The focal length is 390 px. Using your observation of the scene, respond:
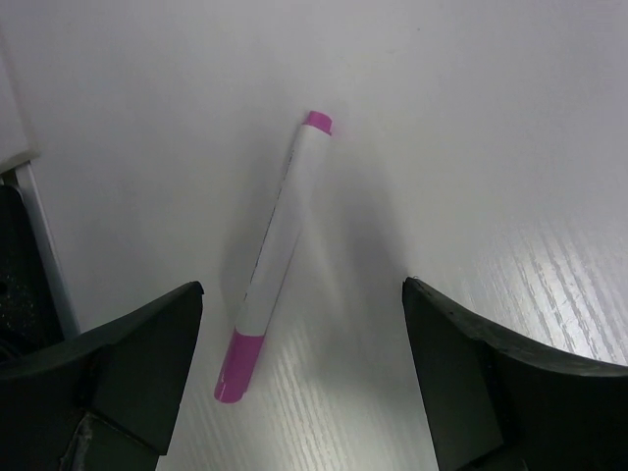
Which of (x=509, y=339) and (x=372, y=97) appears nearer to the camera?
(x=509, y=339)

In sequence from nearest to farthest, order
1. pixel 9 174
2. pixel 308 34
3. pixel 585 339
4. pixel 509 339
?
pixel 509 339
pixel 585 339
pixel 308 34
pixel 9 174

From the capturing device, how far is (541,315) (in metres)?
0.14

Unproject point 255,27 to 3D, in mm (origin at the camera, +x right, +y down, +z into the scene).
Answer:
(-25, -89, 163)

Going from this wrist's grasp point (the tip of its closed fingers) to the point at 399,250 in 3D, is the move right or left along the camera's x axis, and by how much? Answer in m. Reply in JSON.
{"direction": "right", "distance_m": 0.037}

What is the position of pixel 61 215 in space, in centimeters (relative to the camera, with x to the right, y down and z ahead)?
(-12.3, -1.1, 18.5)

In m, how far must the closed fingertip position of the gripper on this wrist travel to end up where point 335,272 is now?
0.01

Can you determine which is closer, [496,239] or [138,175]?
[496,239]

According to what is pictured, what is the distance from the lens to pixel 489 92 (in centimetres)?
14.3

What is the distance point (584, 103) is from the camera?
0.447 feet

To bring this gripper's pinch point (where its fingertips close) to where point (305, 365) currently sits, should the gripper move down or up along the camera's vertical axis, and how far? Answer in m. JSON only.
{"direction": "down", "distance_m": 0.032}

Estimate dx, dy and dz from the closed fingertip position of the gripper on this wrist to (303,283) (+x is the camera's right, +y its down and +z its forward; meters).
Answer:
(0.000, -0.001, 0.007)

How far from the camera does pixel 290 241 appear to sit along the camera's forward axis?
0.515 feet

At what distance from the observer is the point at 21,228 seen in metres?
0.18

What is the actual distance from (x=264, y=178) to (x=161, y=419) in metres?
0.10

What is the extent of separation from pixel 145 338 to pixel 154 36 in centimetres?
14.1

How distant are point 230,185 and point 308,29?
7.2 cm

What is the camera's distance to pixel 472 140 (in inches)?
5.66

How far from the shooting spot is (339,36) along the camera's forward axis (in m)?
0.15

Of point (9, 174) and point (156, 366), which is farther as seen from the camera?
point (9, 174)

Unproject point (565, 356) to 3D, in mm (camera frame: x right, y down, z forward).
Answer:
(51, 24, 78)

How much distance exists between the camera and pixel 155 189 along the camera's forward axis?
17.2 centimetres

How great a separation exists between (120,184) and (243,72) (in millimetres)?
76

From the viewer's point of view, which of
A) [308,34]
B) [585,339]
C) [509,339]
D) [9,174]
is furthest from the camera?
[9,174]

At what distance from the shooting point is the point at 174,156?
17.0 cm

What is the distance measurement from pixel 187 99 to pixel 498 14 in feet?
0.42
